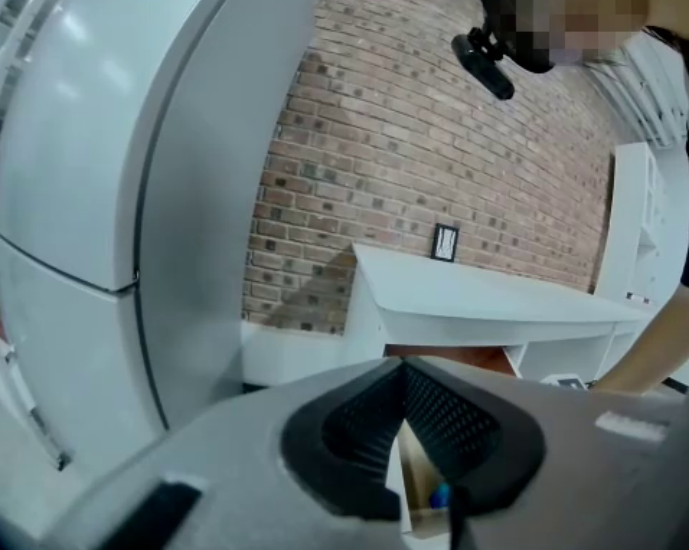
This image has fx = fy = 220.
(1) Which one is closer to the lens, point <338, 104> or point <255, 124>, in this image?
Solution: point <255, 124>
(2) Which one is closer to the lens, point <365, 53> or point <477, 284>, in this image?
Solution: point <477, 284>
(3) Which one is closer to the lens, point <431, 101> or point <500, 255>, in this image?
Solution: point <431, 101>
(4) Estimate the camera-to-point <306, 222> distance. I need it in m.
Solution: approximately 0.80 m
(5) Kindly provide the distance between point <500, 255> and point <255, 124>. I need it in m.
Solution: approximately 1.12 m
